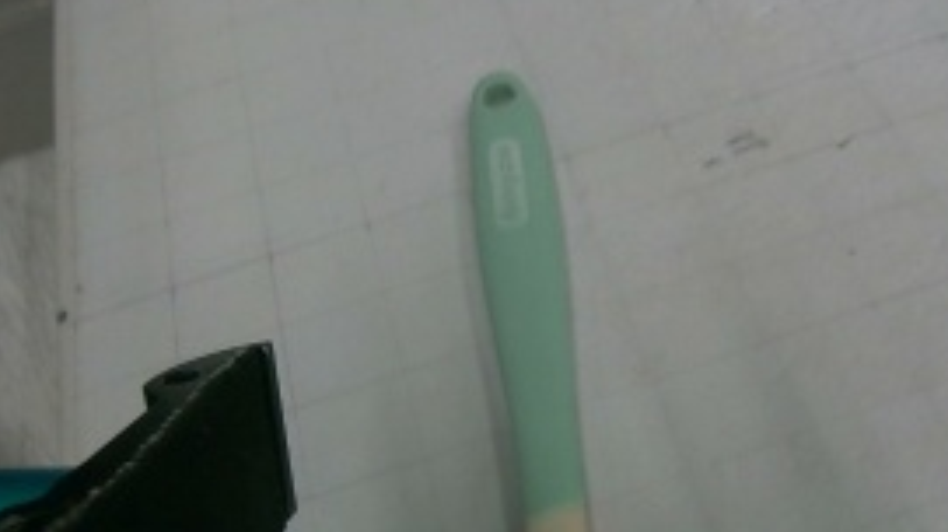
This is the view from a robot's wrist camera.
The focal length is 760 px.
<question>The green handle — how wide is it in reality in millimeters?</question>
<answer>17 mm</answer>
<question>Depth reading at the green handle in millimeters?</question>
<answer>172 mm</answer>
